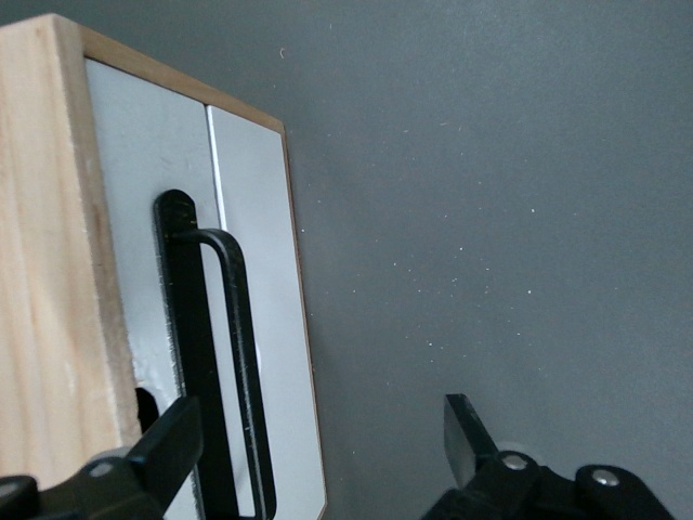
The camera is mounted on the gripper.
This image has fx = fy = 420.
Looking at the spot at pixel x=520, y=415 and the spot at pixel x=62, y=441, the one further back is the spot at pixel x=520, y=415.
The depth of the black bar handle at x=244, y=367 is 20.3 centimetres.
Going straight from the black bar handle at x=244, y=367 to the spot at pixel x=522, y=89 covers 27.2 centimetres.
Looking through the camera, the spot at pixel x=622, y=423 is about 31.4 centimetres away.
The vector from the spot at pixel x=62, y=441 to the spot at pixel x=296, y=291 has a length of 19.2 centimetres.
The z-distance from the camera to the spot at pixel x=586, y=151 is 30.0 centimetres.
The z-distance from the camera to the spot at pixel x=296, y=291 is 34.1 centimetres.
